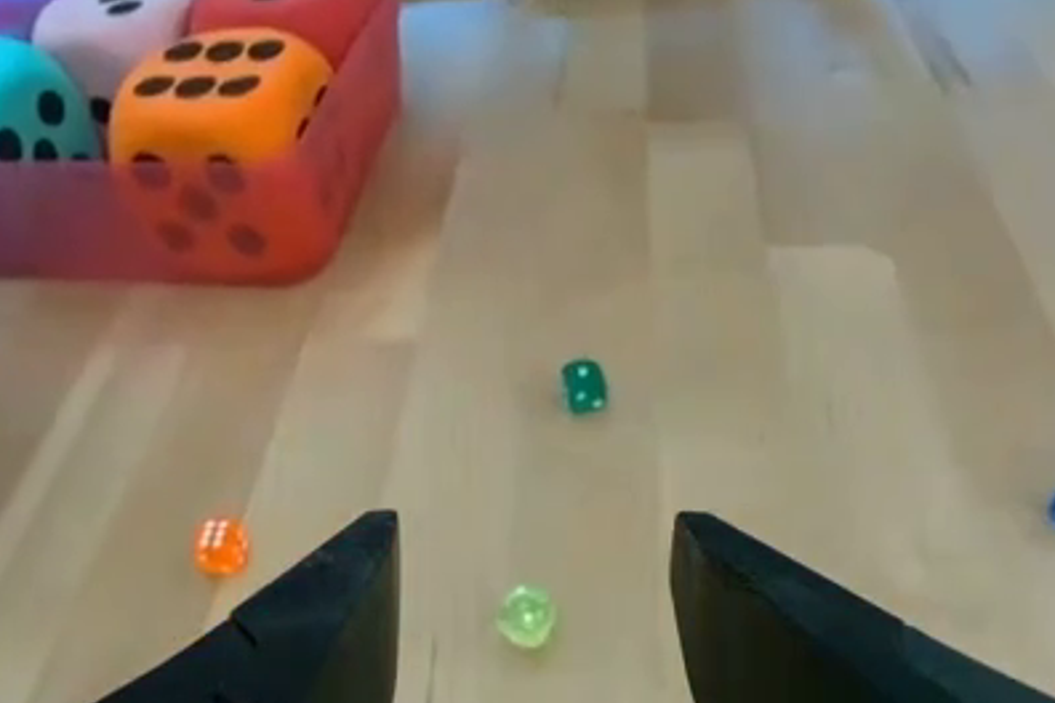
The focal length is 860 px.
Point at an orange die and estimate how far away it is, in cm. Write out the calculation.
Position in the image: (217, 99)
Edge pixels: (118, 95), (321, 95)
Size in the image = 321 - 118 = 203 px
Actual size ~ 8.4 cm
Depth = focal length * actual size / size in the image = 860 * 8.4 / 203 = 35.6 cm
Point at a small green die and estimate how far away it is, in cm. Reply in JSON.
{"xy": [584, 376], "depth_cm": 31.4}
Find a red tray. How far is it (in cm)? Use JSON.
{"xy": [201, 222], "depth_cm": 37.0}
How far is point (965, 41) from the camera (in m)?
0.46
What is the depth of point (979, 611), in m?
0.25
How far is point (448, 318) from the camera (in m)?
0.36
